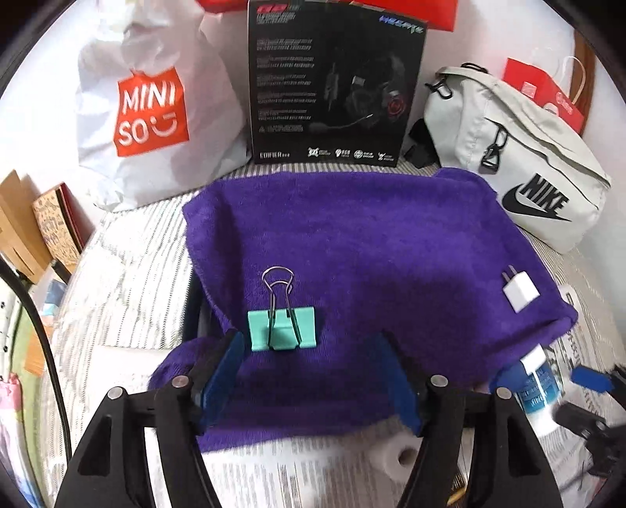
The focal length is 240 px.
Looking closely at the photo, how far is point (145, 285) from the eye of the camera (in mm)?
181

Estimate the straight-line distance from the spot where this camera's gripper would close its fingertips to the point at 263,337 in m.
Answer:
0.032

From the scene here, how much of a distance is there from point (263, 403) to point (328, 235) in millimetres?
148

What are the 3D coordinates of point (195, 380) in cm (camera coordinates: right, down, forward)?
(-4.1, 4.0, 7.4)

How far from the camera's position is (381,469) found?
10.5cm

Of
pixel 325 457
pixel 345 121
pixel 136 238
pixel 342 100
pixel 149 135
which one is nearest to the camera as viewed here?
pixel 325 457

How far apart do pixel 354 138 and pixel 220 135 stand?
17.0 cm

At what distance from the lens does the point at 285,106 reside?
238 millimetres

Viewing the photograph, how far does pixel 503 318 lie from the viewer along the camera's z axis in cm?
16.3

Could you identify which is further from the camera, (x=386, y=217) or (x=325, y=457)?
(x=386, y=217)

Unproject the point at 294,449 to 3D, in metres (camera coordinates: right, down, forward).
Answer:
(-0.009, 0.106, 0.114)

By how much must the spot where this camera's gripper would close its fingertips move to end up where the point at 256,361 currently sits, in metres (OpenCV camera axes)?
(-0.033, 0.022, 0.011)

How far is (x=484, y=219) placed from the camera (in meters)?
0.235

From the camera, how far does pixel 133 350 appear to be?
140 millimetres

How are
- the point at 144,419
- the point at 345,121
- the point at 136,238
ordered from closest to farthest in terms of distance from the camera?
1. the point at 144,419
2. the point at 136,238
3. the point at 345,121

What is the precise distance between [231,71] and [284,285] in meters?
0.249

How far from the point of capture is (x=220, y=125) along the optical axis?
0.219m

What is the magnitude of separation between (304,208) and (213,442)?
0.675 ft

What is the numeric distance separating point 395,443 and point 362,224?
7.37 inches

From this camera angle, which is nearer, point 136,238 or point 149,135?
point 149,135

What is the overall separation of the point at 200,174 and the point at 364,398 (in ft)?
0.911

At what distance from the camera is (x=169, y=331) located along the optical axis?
0.516 feet

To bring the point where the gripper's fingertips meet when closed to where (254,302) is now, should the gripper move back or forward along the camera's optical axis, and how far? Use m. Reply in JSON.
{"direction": "forward", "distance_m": 0.039}

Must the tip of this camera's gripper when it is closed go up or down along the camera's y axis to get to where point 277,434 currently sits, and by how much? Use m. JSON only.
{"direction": "down", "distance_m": 0.046}

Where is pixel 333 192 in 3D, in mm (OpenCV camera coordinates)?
(23, -78, 227)

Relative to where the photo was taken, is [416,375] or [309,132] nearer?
[416,375]

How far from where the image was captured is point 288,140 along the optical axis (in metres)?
0.278
